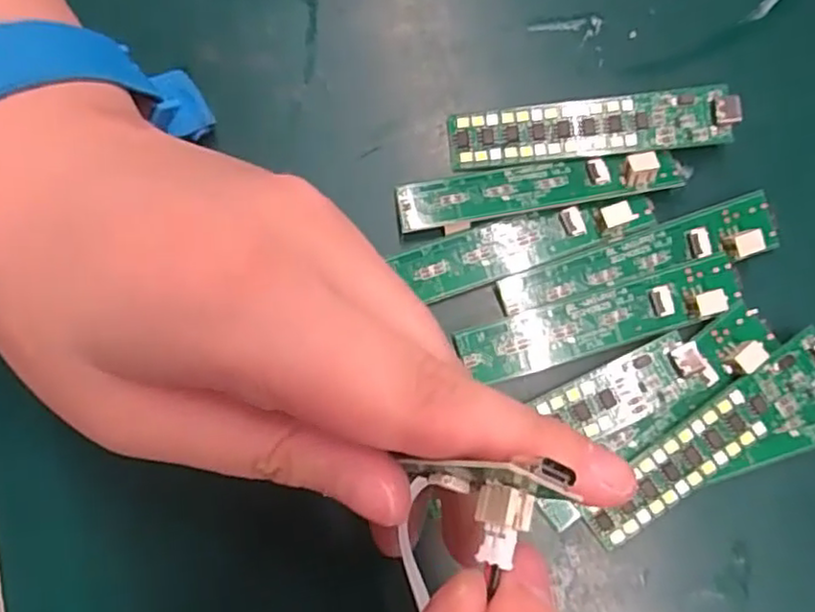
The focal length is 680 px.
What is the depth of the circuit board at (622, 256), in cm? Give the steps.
Endpoints: (503, 309), (773, 217)
Actual size ≈ 8.3 cm
Size in pixels = sqrt((773 - 503)^2 + (309 - 217)^2) = 285 px
Distance from the camera = focal length * actual size / size in pixels = 680 * 8.3 / 285 = 19.8 cm
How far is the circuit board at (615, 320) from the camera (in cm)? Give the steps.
Endpoints: (463, 362), (739, 278)
Actual size ≈ 8.2 cm
Size in pixels = sqrt((739 - 463)^2 + (362 - 278)^2) = 288 px
Distance from the camera = focal length * actual size / size in pixels = 680 * 8.2 / 288 = 19.4 cm
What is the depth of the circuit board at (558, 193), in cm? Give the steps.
Endpoints: (397, 211), (678, 160)
Actual size ≈ 8.4 cm
Size in pixels = sqrt((678 - 397)^2 + (211 - 160)^2) = 286 px
Distance from the camera = focal length * actual size / size in pixels = 680 * 8.4 / 286 = 20.0 cm
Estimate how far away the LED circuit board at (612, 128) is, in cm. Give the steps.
Endpoints: (449, 141), (741, 112)
Actual size ≈ 8.8 cm
Size in pixels = sqrt((741 - 449)^2 + (141 - 112)^2) = 293 px
Distance from the camera = focal length * actual size / size in pixels = 680 * 8.8 / 293 = 20.4 cm
